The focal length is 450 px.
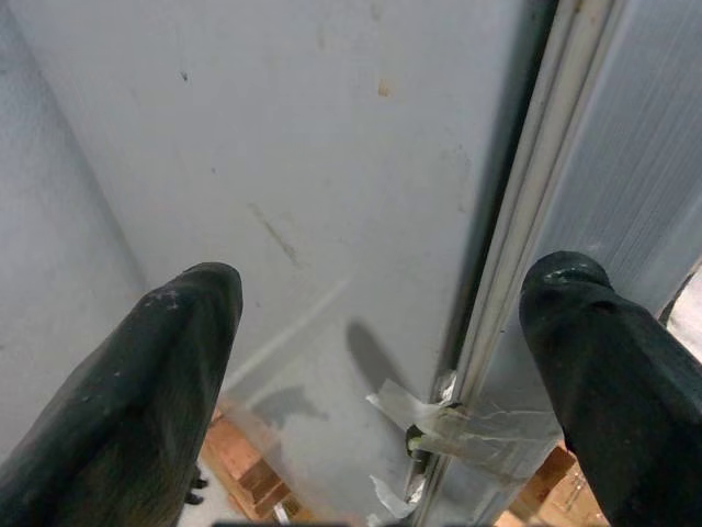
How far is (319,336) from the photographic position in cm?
23.2

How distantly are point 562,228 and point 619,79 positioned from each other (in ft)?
0.100

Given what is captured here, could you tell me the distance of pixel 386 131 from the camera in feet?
0.387

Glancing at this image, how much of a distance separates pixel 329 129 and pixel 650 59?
8.5 centimetres

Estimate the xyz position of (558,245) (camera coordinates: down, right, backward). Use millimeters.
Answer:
(-4, 45, -97)

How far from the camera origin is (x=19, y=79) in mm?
408

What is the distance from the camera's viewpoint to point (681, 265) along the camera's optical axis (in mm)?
96

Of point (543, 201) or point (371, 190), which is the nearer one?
point (543, 201)

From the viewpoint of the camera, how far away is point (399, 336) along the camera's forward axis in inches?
6.59

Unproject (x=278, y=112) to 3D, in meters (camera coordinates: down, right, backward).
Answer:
(-0.052, -0.025, -0.153)

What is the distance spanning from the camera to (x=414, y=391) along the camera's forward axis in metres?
0.181

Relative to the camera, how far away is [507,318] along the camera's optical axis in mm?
119

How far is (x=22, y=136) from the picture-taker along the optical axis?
43.6cm

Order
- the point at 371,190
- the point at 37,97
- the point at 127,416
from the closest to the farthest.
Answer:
the point at 127,416 < the point at 371,190 < the point at 37,97

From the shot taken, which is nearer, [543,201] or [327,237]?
[543,201]

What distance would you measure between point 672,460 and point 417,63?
8.7 cm

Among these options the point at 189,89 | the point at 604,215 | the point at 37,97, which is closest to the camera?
the point at 604,215

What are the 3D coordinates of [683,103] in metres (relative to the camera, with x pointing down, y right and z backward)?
(-0.027, 0.056, -0.075)

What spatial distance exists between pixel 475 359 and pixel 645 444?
7.6 centimetres

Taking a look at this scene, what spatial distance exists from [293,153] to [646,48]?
110mm

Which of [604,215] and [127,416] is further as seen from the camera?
[604,215]

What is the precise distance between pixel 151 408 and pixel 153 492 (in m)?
0.013

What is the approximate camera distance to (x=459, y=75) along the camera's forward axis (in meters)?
0.094
